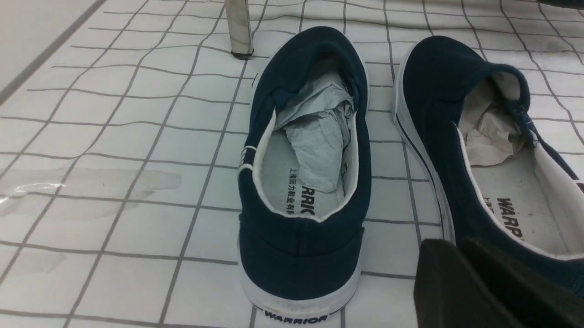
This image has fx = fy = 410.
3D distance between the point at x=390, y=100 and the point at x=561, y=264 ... 21.8 centimeters.
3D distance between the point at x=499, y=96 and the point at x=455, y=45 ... 9.4 centimeters.
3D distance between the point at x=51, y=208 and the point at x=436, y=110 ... 26.0 centimeters.
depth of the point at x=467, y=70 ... 25.1 centimeters.
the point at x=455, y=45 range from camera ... 33.5 centimeters.
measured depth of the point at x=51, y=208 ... 27.3 centimeters.
